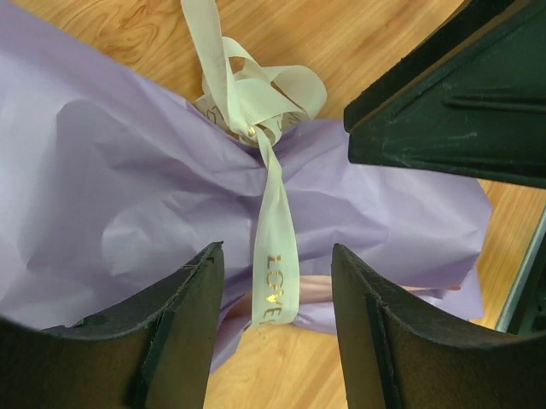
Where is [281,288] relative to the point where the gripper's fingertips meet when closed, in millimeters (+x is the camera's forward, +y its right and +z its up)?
(34, 3, -23)

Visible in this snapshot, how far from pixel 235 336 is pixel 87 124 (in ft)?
0.379

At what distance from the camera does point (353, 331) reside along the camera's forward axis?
0.337 ft

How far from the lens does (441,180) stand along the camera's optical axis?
0.237 metres

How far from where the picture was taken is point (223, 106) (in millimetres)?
181

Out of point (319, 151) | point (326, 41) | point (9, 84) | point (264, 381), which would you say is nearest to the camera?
point (9, 84)

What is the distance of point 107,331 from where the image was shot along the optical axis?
65 mm

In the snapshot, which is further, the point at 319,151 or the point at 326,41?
the point at 326,41

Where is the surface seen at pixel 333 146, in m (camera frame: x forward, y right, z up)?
(0.210, 0.035, 0.033)

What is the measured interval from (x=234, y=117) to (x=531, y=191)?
1.165 ft

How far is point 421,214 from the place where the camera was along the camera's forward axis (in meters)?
0.233

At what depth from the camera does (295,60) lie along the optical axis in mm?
279

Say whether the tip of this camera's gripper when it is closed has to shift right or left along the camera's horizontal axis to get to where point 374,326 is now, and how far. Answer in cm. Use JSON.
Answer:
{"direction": "right", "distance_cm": 2.1}

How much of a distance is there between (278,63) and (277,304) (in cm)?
17.7

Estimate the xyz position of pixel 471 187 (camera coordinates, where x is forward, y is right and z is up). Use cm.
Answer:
(24.2, 13.2, 1.2)

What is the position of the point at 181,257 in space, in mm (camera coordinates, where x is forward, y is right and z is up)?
(161, -40, -23)

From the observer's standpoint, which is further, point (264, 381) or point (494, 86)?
point (264, 381)

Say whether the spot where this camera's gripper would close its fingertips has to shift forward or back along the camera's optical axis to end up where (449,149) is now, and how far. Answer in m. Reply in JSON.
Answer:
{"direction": "back", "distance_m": 0.025}

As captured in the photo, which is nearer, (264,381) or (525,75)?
(525,75)

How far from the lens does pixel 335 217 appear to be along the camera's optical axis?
0.693 feet

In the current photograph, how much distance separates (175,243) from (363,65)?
0.758 feet

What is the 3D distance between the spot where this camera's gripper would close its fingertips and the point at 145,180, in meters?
0.060

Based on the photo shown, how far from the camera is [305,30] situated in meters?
0.288

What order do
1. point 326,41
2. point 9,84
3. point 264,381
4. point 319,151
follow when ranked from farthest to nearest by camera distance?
point 326,41 → point 264,381 → point 319,151 → point 9,84

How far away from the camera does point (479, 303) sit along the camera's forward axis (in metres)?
0.263

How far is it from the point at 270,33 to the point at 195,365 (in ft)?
0.802

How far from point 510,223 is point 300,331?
250 mm
